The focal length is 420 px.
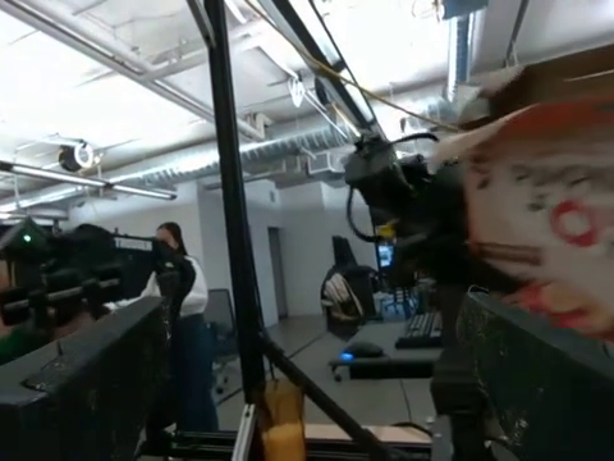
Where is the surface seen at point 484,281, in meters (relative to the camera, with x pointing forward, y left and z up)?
(0.393, -0.164, -0.047)

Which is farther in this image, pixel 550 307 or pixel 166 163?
pixel 166 163

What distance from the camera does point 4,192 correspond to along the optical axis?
4.490 meters

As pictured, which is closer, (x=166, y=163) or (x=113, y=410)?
(x=113, y=410)

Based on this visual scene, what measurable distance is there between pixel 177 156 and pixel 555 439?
497.2 centimetres

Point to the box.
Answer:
(564, 219)

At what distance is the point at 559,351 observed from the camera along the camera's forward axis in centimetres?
7.7

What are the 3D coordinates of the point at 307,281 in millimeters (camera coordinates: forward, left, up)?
(5543, 1, -677)

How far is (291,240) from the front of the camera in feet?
18.365

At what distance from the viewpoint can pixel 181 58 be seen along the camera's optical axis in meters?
3.075

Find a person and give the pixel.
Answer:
[187, 334]

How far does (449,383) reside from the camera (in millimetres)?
647

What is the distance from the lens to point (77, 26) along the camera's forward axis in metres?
2.590

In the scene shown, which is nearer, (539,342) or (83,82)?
(539,342)

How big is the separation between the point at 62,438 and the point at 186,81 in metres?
3.922

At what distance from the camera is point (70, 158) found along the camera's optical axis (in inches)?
165.92

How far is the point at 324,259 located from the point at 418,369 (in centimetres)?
442.0

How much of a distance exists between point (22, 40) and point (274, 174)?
3.347m

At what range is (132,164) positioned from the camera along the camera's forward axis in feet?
15.505
